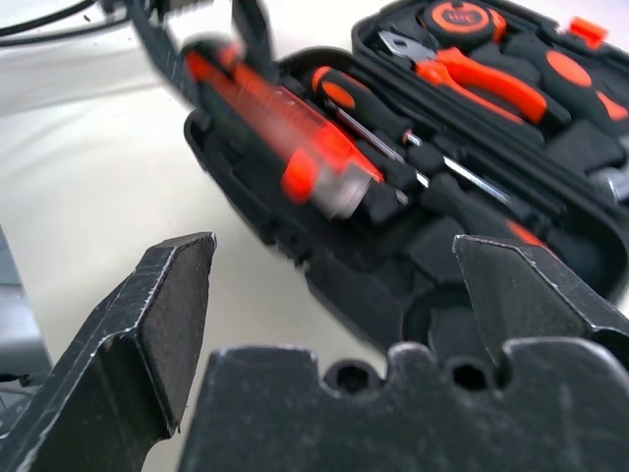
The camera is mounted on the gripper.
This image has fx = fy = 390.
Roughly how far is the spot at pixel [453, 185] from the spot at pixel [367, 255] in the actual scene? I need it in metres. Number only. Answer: 0.065
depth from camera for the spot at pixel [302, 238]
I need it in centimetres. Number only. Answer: 19.7
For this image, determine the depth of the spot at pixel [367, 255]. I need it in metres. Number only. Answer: 0.217
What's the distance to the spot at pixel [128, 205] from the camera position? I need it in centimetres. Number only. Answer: 24.2
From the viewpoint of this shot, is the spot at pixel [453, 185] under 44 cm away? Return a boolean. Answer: true
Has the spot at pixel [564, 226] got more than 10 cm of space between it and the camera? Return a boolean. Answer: true
